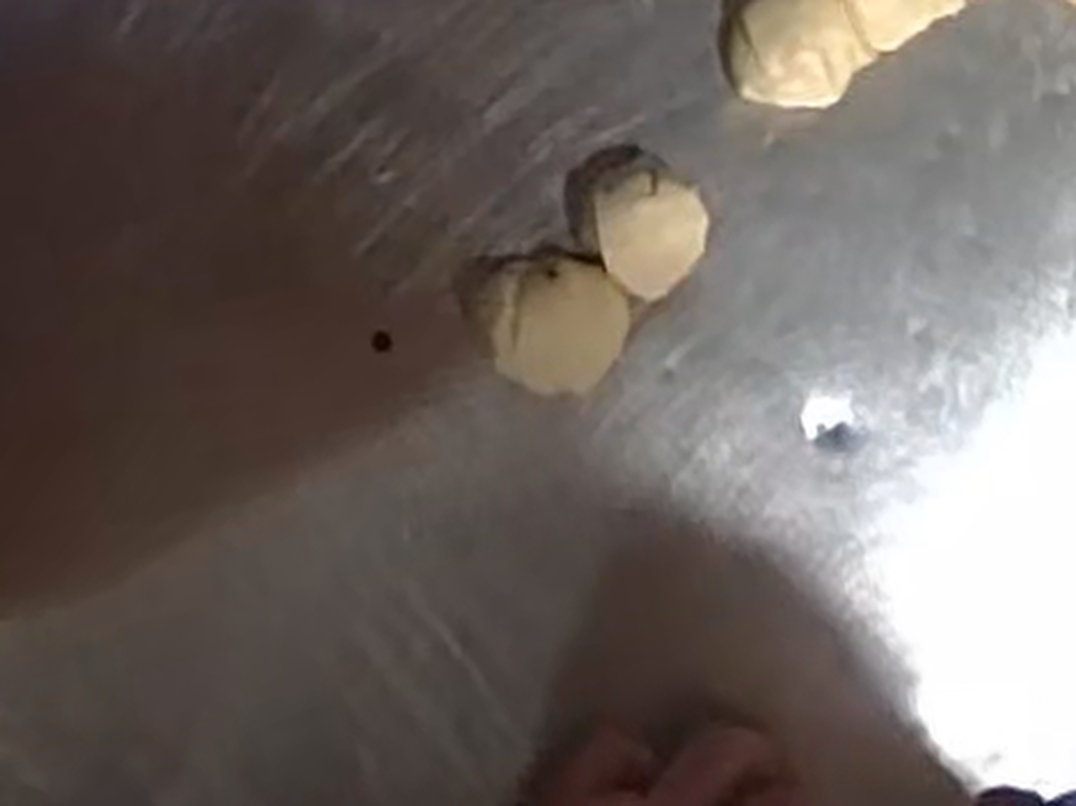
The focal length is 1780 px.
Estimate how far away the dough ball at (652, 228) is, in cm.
63.6
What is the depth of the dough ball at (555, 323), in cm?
63.7
